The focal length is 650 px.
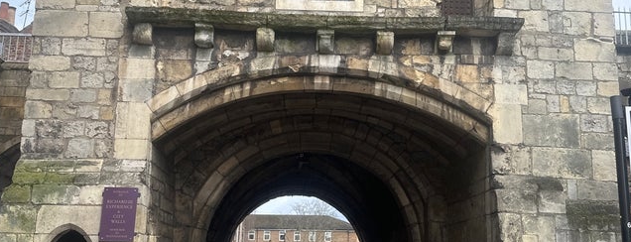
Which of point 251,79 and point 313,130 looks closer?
point 251,79

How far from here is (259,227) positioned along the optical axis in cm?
5779

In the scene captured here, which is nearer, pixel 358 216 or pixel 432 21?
pixel 432 21

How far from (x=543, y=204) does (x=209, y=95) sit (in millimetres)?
3925

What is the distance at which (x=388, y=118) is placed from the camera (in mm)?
8718

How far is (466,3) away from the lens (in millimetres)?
8430

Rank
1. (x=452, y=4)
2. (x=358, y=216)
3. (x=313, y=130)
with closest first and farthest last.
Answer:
(x=452, y=4) → (x=313, y=130) → (x=358, y=216)

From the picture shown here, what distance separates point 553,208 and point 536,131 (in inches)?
34.9

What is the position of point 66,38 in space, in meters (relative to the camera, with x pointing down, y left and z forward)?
(-0.94, 2.81, 7.31)

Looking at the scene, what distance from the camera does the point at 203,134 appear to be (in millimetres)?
8781

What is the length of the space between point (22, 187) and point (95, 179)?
768 mm

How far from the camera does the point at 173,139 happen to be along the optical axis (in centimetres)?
796

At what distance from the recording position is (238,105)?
8.13 metres

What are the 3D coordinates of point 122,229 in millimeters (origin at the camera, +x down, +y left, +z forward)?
(1153, 2048, 6850)

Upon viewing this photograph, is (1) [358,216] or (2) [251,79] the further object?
(1) [358,216]

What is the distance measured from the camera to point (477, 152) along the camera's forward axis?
7.81 m

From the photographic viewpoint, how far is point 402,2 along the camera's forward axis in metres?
8.09

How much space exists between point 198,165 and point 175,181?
443 mm

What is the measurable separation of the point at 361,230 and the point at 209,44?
9325mm

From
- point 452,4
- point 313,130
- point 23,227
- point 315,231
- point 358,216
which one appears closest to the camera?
point 23,227

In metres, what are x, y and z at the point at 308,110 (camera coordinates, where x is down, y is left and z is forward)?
(-0.15, 0.10, 9.01)

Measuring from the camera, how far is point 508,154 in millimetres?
7281

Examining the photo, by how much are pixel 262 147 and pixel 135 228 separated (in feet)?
10.5
